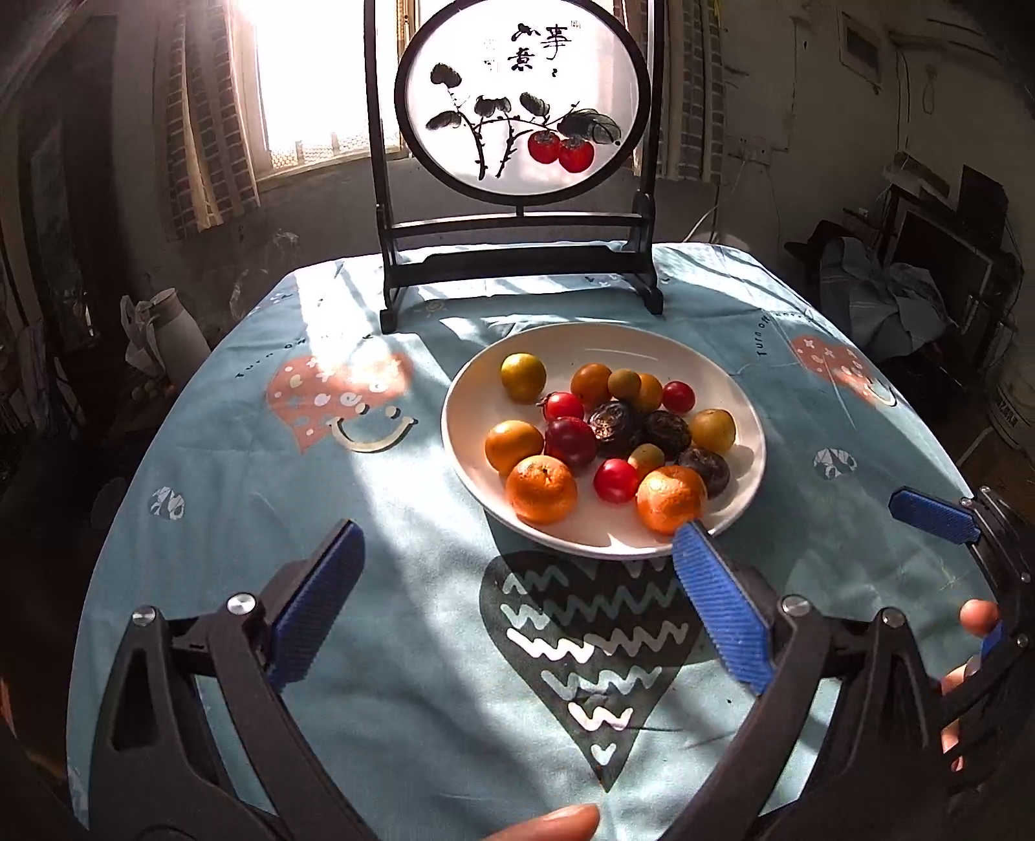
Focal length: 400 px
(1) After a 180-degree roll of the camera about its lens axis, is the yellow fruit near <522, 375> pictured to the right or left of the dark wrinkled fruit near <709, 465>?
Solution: right
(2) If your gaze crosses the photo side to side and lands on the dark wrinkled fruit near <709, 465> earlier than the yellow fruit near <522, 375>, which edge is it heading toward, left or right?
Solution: left
